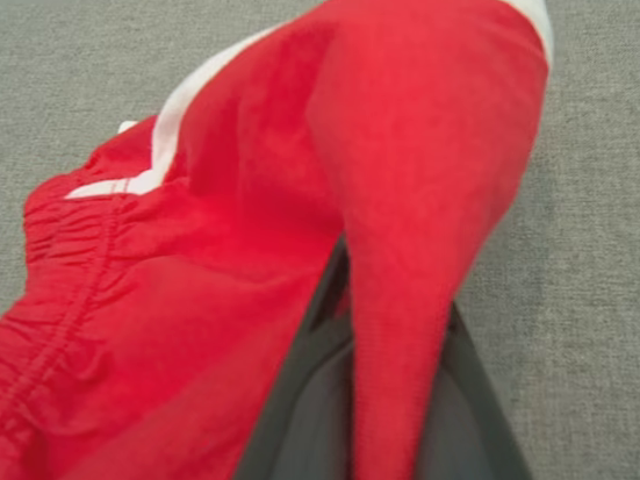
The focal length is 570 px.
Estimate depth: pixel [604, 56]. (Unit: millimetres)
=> The depth is 192 mm.
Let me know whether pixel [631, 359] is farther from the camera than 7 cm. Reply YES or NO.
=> YES
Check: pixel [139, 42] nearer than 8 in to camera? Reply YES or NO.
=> NO
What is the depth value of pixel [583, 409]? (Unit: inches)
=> It's roughly 5.8 in from the lens.
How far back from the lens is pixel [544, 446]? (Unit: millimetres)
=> I'd say 147 mm.
